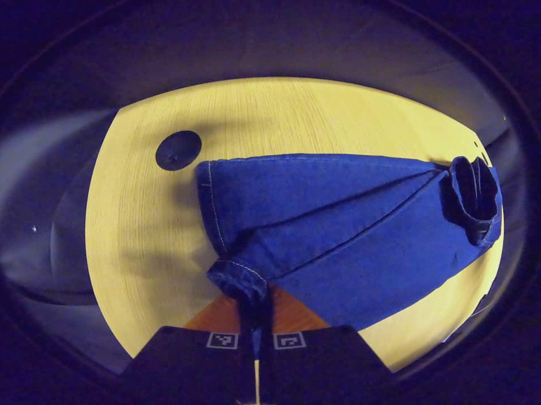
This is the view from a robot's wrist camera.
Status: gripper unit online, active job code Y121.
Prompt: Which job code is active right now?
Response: The active job code is Y121.

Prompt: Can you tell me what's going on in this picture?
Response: A gripper is holding part of a blue denim garment that is spread across a pale wooden table, with a round black object nearby.

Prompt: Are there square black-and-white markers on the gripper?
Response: Yes, there are two.

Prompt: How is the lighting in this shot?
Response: It's uneven, with a brightly lit yellowish tabletop and dark surroundings.

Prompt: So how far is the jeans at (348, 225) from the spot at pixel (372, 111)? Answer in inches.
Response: Looks like 7 inches.

